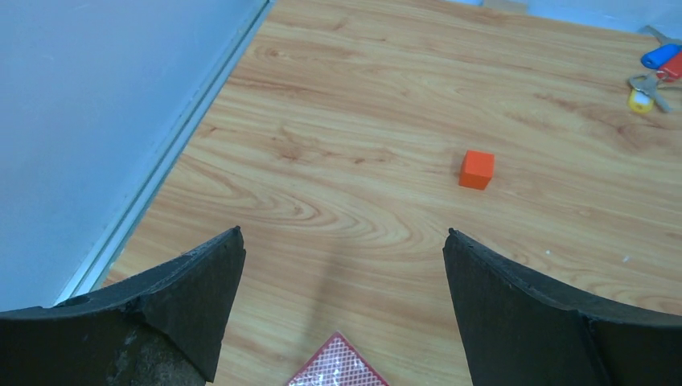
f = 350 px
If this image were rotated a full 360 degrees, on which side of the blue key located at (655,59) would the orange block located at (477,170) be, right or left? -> left
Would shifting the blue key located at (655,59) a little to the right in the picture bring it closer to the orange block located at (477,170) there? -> no
